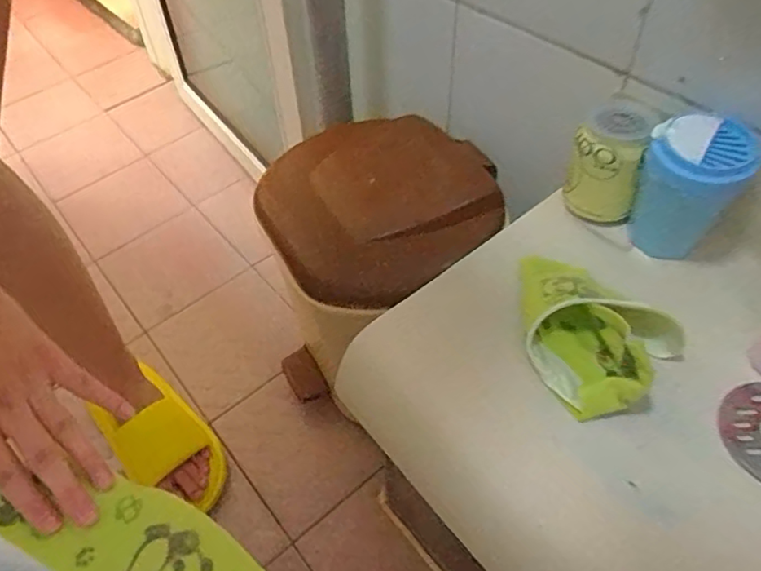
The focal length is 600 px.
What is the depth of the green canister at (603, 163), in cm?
52.6
